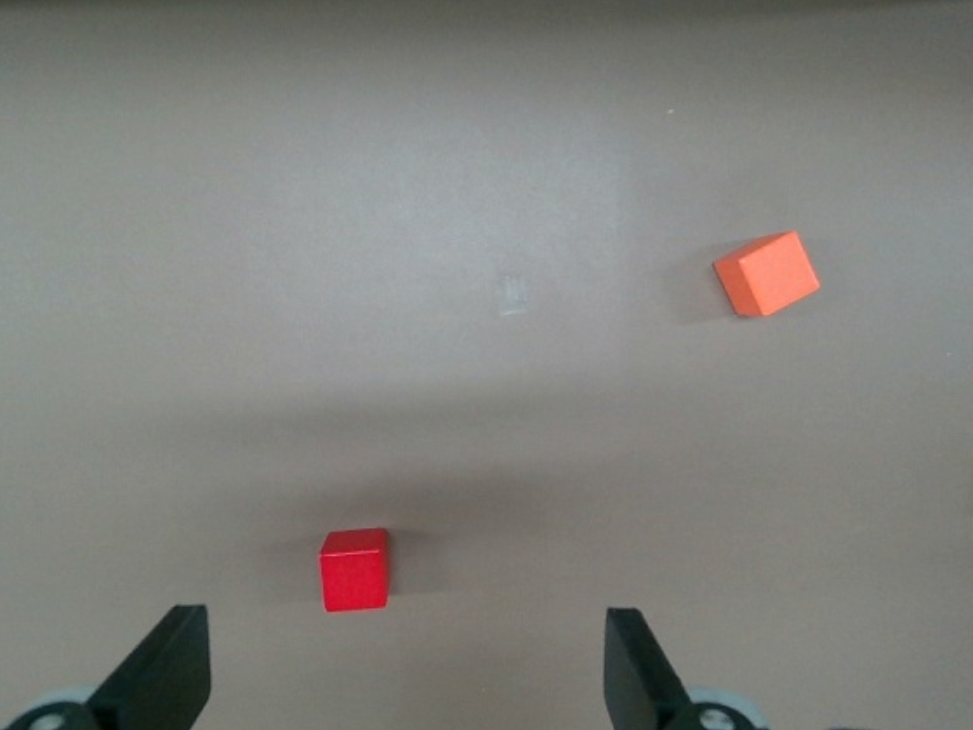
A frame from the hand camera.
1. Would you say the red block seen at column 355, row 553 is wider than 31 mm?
yes
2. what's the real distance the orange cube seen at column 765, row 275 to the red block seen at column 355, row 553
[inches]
14.9 in
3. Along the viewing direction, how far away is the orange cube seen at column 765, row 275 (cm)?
51.0 cm
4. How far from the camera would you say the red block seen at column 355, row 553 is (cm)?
51.9 cm
